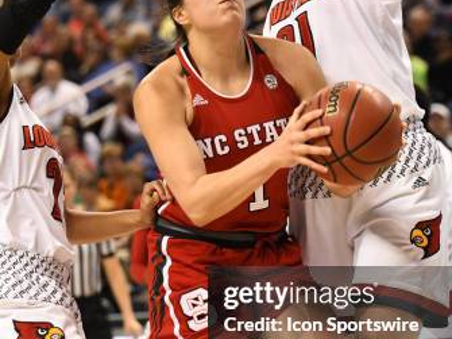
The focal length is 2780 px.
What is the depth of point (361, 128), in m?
7.898
